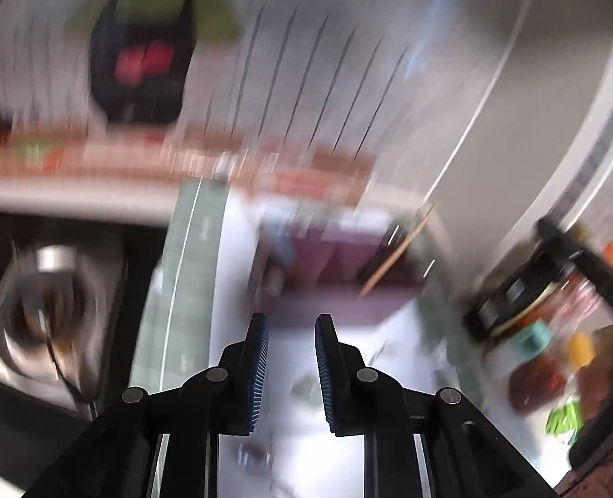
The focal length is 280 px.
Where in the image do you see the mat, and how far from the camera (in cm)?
(334, 476), 22.5 cm

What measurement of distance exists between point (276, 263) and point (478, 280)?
0.370 meters

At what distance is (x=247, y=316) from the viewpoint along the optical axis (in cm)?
32.7

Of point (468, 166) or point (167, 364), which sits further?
point (468, 166)

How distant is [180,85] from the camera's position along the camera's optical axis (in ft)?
1.004

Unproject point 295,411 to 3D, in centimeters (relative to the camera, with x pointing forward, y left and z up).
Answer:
(26.8, 1.0, -17.8)

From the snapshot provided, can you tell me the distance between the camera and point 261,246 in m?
0.268

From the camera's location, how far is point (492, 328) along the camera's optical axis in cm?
37.1

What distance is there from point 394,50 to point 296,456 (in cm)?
51.7

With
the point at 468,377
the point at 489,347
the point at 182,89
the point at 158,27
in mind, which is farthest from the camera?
the point at 489,347

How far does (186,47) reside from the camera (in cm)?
26.6

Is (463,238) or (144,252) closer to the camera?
(144,252)

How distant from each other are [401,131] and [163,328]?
445 millimetres

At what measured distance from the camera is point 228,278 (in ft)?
1.152

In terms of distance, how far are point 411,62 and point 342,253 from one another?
0.299 metres

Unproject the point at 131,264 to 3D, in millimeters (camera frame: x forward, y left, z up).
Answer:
(309, 225, -21)

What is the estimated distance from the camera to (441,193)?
49.5cm

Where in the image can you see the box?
[334, 258]

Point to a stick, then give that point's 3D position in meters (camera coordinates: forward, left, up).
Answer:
(394,257), at (0.332, -0.108, -0.010)

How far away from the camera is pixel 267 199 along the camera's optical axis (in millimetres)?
467
